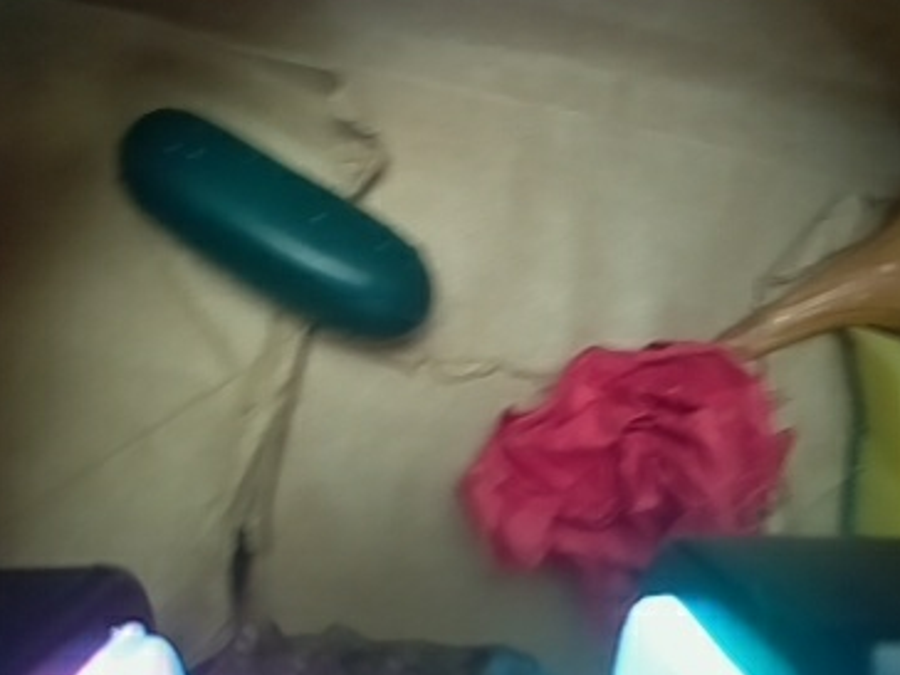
Q: If the photo were rotated a quarter turn counterclockwise, would the red flower located at 656,443 end up nearer the top or bottom?
[A] top
[B] bottom
A: [A] top
Q: Which should a helper touch first if told to work through the objects from left to right in this photo, the red flower located at 656,443 or the dark green oblong capsule located at 238,206?
[A] the dark green oblong capsule
[B] the red flower
A: [A] the dark green oblong capsule
Q: In pixel coordinates with the origin at the top-left and y increasing downward, which has the larger y value: the red flower located at 656,443 or the dark green oblong capsule located at 238,206?
[A] the red flower
[B] the dark green oblong capsule
A: [A] the red flower
Q: If the dark green oblong capsule located at 238,206 were shoved to the right across the picture, would it head toward the middle or the edge?
[A] the edge
[B] the middle
A: [B] the middle
